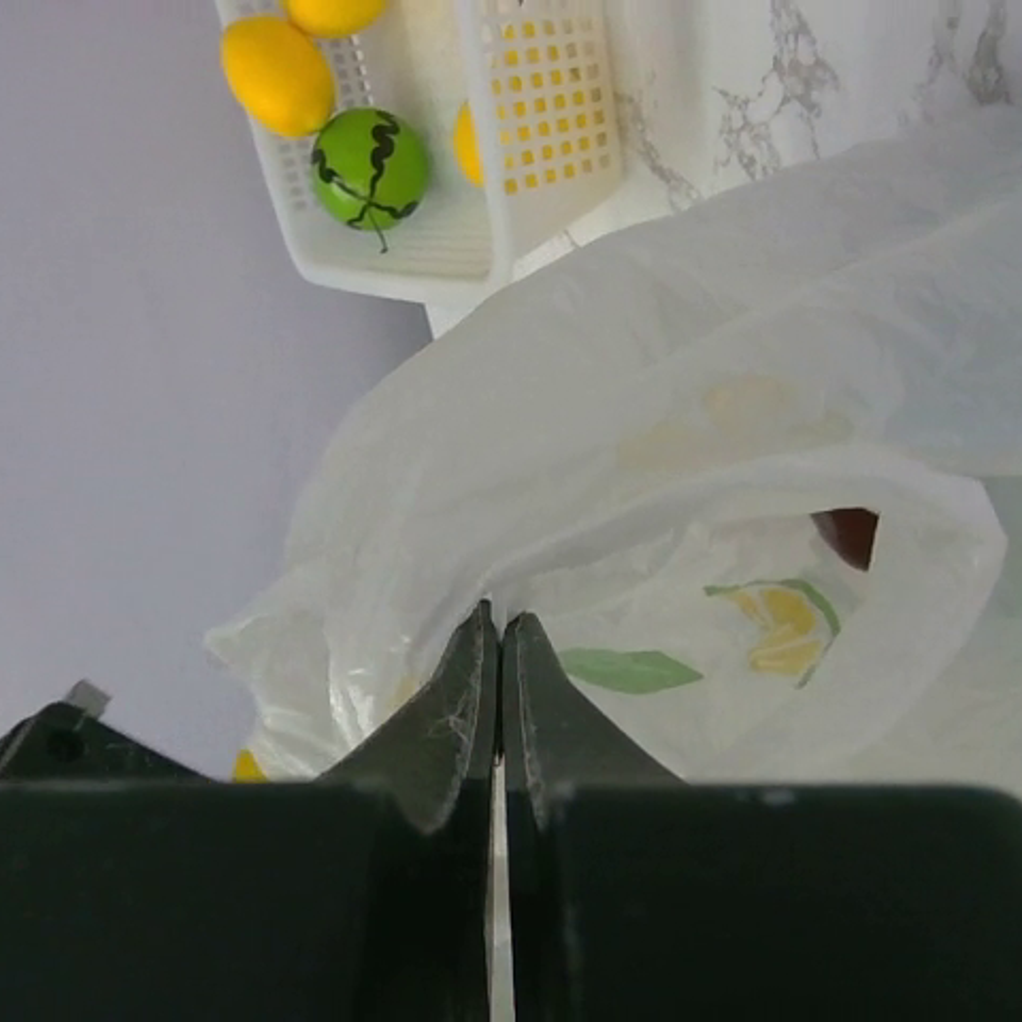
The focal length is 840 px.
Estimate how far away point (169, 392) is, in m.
0.698
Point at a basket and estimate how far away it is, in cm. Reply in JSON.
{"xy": [529, 62], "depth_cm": 37.4}
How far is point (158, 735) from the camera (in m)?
0.745
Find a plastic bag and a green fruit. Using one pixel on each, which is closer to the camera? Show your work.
Plastic bag: at (893, 324), depth ≈ 20.2 cm
Green fruit: at (369, 154), depth ≈ 56.4 cm
Compare the depths: 20.2 < 56.4
Closer to the camera: plastic bag
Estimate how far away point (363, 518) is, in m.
0.157
